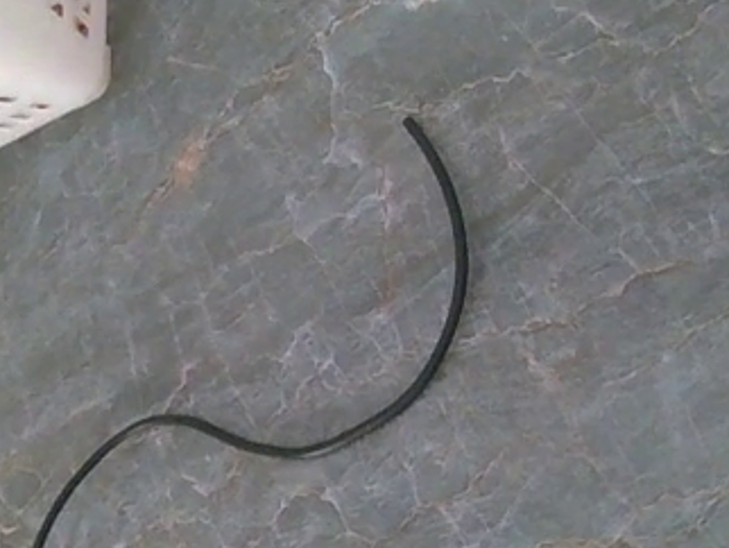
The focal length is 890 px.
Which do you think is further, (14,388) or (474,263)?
(14,388)

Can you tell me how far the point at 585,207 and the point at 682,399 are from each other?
5.3cm

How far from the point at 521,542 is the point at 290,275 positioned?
10.7 cm

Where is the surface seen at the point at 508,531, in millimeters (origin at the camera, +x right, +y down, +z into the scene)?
(34, 62, 207)

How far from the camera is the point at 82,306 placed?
1.054 ft

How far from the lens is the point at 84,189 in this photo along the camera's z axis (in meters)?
0.337

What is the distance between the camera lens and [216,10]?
0.317 meters

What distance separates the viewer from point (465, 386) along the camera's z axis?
224 mm

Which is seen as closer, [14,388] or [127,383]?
[127,383]

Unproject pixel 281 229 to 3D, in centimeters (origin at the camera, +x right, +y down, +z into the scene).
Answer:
(-2.5, -1.3, 27.4)

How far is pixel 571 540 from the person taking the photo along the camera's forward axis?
7.78 inches

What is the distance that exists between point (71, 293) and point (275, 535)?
13.2 centimetres

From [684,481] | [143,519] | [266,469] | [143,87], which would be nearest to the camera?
[684,481]

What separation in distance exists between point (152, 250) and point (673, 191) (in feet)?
0.577

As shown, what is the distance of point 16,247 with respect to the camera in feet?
1.162

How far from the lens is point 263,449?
0.253 meters

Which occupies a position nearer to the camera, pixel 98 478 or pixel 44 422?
pixel 98 478

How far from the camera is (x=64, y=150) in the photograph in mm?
350

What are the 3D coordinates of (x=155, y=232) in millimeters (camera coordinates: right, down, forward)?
(-72, -14, 308)

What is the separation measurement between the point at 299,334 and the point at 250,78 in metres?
0.092

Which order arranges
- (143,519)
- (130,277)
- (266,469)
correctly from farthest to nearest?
(130,277), (143,519), (266,469)

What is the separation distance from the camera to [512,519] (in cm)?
20.7

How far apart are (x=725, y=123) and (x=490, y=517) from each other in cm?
10.7
